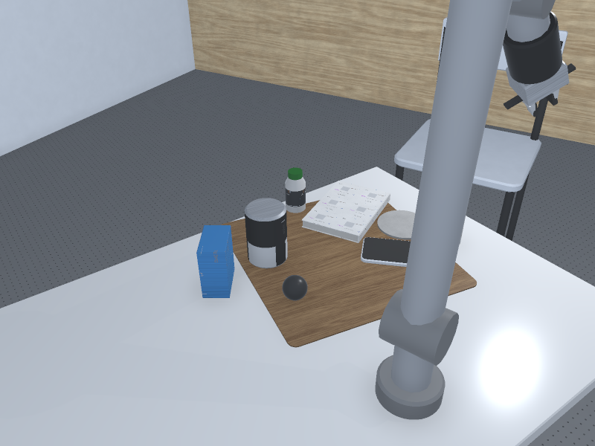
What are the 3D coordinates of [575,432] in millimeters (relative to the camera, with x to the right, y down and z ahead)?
(774, 583, 1524)

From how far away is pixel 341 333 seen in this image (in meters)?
0.86

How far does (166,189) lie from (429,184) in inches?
88.23

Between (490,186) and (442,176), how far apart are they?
1.32 meters

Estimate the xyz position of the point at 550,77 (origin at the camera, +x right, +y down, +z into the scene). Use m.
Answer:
(0.354, -0.204, 0.767)

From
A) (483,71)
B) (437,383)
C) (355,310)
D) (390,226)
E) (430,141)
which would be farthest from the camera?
(390,226)

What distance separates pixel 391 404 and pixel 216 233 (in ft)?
1.30

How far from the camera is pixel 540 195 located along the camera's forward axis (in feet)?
8.49

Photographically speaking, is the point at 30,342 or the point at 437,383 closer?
the point at 437,383

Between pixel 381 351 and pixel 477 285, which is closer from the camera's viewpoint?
pixel 381 351

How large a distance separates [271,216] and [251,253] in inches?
3.49

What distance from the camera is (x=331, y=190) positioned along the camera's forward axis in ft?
3.91

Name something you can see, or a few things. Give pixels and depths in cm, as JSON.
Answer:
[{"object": "coaster", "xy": [397, 224], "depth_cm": 110.4}, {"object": "ball", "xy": [294, 288], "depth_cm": 89.5}, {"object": "book", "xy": [346, 211], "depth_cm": 112.0}, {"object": "bottle", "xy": [295, 191], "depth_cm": 112.0}]

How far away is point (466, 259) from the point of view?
1016 mm

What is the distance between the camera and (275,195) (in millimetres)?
2614

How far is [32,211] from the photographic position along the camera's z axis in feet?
8.24

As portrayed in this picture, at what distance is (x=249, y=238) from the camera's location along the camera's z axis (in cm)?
97.0

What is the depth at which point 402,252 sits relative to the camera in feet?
3.34
